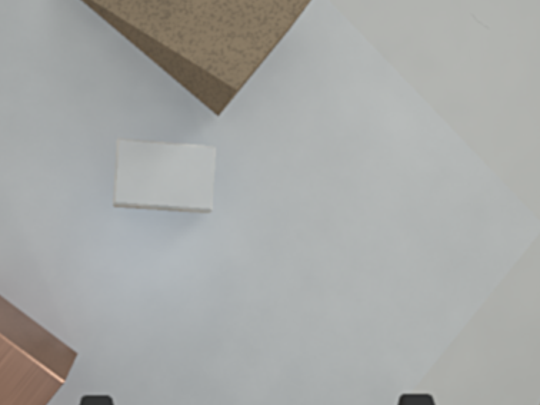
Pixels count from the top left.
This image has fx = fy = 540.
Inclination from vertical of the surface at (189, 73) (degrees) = 0
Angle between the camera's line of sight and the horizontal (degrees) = 74
